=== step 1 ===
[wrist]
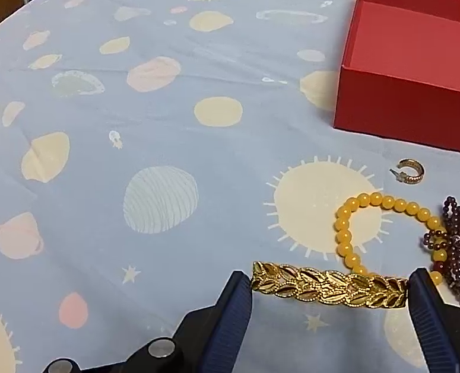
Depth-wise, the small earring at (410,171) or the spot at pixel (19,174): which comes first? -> small earring at (410,171)
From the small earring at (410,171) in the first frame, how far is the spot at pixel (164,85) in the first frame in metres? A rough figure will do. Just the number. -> 0.19
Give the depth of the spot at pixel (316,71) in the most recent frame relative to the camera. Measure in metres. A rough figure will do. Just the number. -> 0.28
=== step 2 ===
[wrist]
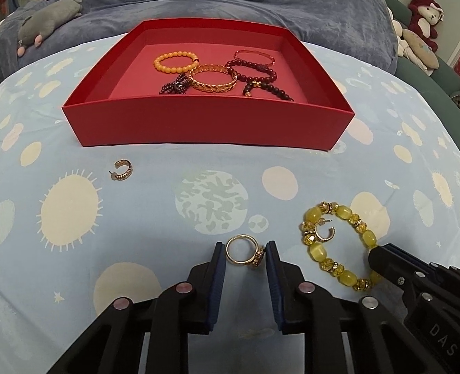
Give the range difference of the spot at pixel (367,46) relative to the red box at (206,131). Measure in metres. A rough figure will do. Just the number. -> 0.56
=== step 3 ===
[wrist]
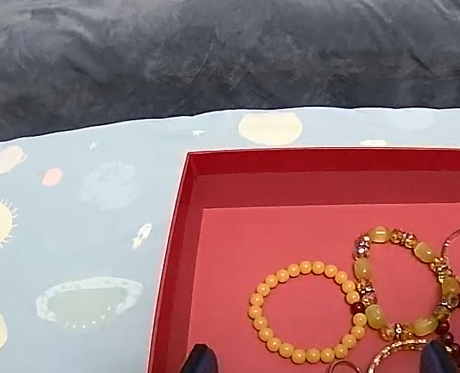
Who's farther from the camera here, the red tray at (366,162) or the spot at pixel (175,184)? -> spot at pixel (175,184)
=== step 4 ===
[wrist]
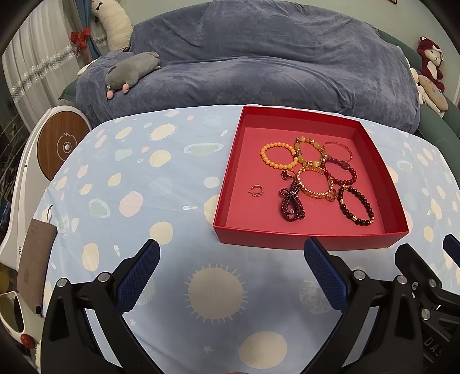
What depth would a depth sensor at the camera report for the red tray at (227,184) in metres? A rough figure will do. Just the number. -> 0.21
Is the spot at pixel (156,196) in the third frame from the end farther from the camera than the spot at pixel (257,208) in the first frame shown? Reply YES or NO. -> NO.
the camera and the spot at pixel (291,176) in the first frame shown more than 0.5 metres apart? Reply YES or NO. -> NO.
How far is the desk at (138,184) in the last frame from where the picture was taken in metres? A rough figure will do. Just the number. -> 0.27
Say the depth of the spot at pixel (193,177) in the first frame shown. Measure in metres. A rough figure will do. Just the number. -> 0.22
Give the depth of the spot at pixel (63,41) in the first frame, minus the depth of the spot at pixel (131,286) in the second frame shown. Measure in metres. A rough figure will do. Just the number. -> 0.26
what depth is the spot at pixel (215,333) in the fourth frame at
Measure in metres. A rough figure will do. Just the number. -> 0.14
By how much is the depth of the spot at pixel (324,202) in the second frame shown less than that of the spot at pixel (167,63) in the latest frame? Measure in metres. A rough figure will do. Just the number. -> 0.88
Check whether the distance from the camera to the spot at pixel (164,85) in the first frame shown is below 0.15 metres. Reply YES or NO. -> NO.
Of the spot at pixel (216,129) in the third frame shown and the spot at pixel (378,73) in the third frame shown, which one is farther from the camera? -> spot at pixel (378,73) in the third frame shown
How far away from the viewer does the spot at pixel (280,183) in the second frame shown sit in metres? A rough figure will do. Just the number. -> 0.16
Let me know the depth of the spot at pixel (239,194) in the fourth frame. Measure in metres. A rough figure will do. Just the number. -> 0.24
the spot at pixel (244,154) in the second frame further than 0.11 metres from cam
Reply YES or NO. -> YES.
